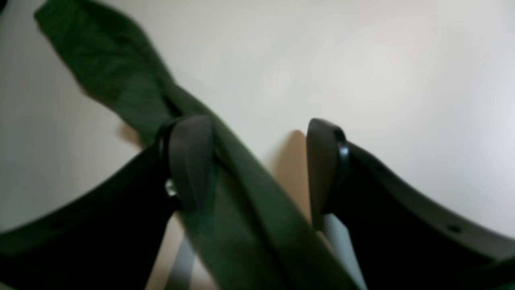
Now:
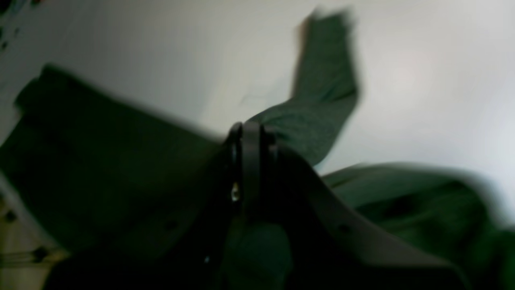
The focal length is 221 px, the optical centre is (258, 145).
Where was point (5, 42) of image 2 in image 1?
out of view
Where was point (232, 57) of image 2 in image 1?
[85, 167]
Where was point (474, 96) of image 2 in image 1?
[512, 218]
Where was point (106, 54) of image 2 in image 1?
out of view
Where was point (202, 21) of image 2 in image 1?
[47, 111]
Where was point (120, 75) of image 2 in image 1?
out of view
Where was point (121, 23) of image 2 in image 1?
out of view
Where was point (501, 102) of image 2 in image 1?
out of view
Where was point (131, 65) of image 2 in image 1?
out of view
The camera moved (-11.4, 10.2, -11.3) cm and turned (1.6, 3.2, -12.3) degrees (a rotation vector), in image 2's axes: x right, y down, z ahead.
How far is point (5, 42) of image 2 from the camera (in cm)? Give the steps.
Same point in image 1: out of view, so can't triangulate
Estimated depth ≈ 38.8 cm
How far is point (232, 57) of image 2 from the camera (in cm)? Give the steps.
Same point in image 1: (85, 167)
Lens distortion: small
With the camera's turn undone = (85, 167) rotated by (-1.6, -3.2, 12.3) degrees = (63, 134)
Shift in x = 63 − 232 = -169 px
Pixels from centre = 63 − 258 = -195 px
Depth = (focal length × move right − pixels from centre × move ahead) ÷ shift = (221 × (-11.4) − (-195) × (-11.3)) ÷ (-169) = (-2519.4 − 2203.5) ÷ (-169) = -4722.9 ÷ (-169) = 27.9 cm
